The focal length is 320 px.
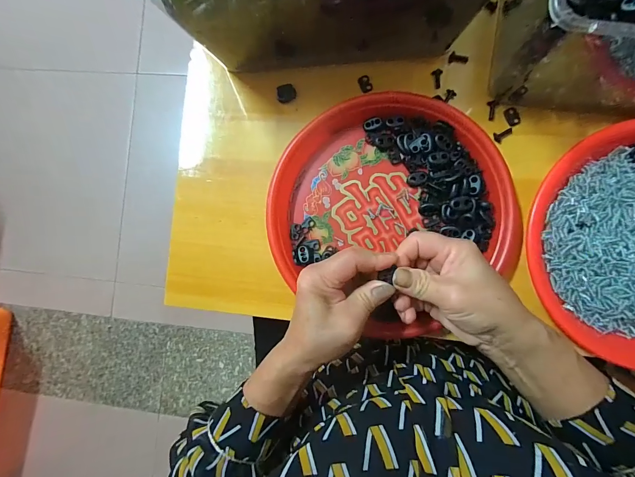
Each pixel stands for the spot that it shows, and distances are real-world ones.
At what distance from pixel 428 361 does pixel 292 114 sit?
1.003ft

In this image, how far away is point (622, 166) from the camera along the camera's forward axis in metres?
0.30

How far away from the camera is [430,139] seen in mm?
318

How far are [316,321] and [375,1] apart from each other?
32.2 centimetres

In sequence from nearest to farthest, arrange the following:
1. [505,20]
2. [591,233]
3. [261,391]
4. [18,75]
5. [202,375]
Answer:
[261,391] → [591,233] → [505,20] → [202,375] → [18,75]

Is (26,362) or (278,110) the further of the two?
(26,362)

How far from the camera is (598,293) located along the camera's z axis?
0.30m

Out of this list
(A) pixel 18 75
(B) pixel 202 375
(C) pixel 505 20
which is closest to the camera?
(C) pixel 505 20

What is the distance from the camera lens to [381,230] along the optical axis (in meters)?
0.34

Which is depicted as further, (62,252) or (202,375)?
(62,252)

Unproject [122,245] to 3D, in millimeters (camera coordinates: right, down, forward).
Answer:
(-583, 22, 952)

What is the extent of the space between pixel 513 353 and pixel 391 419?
0.11m

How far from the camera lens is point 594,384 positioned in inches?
9.53

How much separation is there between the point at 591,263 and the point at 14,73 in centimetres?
157.1

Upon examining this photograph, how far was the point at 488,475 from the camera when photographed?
0.613 ft

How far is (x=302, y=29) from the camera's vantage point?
33.3 centimetres

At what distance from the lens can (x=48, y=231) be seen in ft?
3.70

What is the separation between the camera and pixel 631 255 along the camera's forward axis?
11.28 inches

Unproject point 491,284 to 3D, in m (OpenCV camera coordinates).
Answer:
(0.131, 0.035, 0.240)

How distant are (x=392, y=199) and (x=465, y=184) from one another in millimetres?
71

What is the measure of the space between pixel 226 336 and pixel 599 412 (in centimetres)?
81.3

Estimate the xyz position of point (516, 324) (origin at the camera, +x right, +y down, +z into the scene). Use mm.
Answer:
(145, 63, 233)

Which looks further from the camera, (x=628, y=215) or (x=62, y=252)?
(x=62, y=252)
